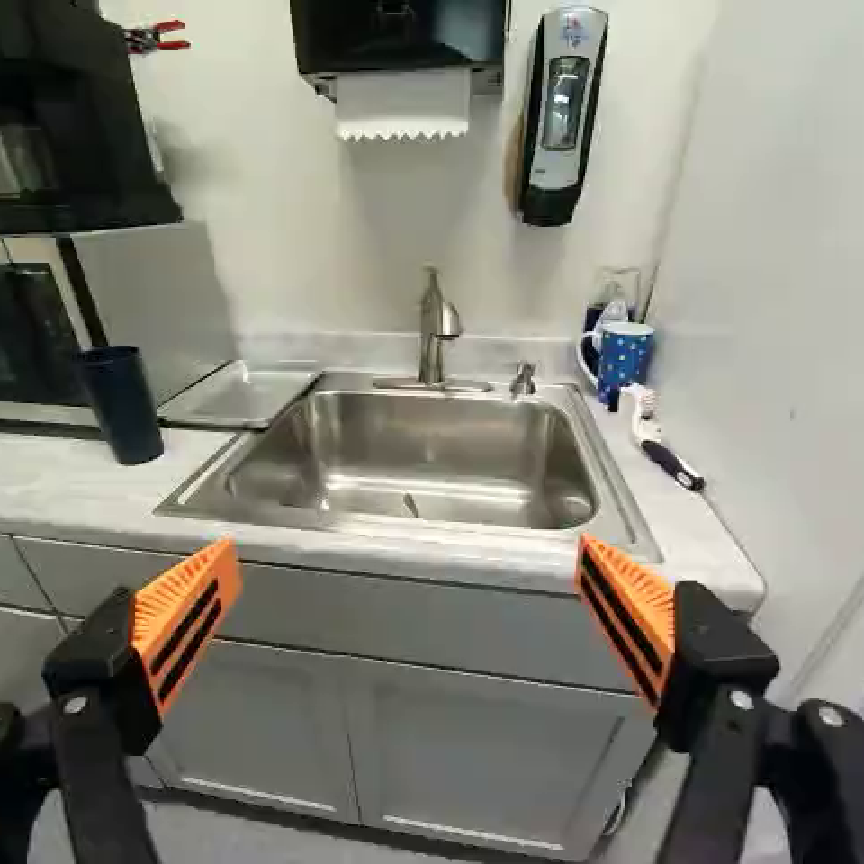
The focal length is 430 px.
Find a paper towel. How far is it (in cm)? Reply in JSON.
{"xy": [405, 103], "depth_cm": 62.1}
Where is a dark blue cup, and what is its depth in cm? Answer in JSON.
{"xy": [123, 405], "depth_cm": 61.0}
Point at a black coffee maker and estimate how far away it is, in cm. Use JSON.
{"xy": [47, 119], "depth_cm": 62.5}
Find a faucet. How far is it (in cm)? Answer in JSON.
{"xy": [436, 333], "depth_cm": 81.0}
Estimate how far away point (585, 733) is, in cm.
59.6
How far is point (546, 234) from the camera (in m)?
0.847
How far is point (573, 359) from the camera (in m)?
0.928
